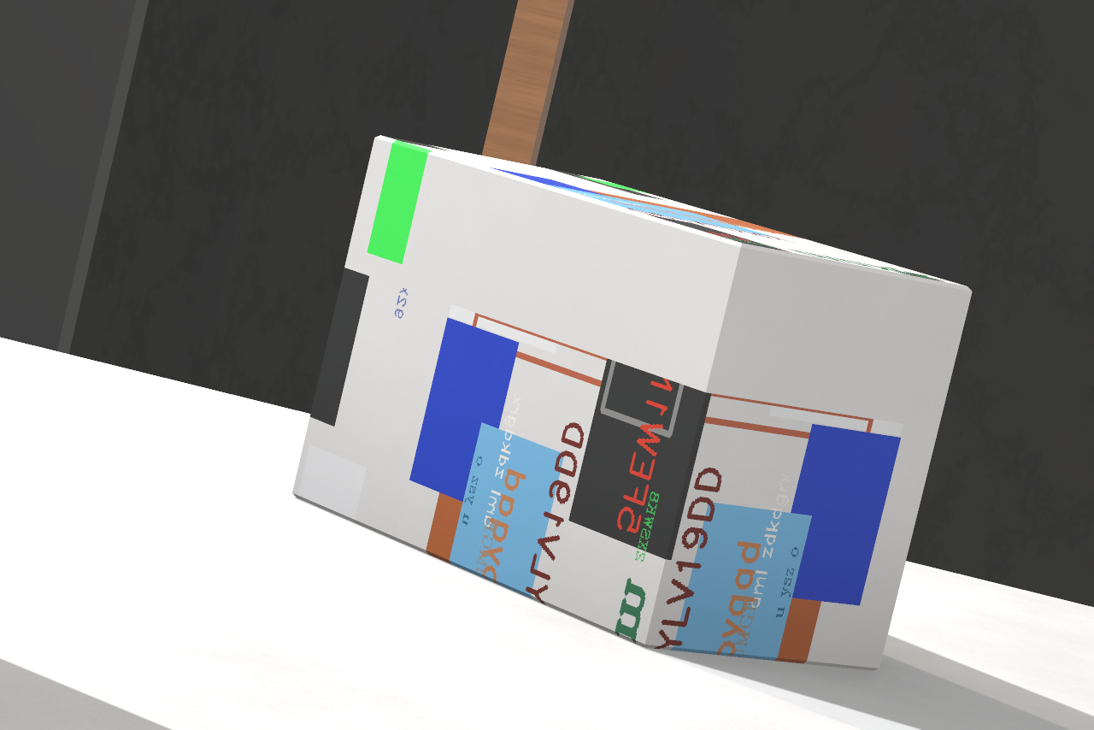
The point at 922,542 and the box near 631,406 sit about 3.5 meters from each other.
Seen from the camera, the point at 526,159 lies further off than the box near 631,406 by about 2.3 meters.
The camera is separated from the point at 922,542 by 4.2 meters.
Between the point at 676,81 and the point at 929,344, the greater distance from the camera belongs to the point at 676,81.
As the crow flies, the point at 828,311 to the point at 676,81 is 3.9 meters.
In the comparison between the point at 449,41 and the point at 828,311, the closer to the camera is the point at 828,311.
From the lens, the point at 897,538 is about 0.8 meters away.
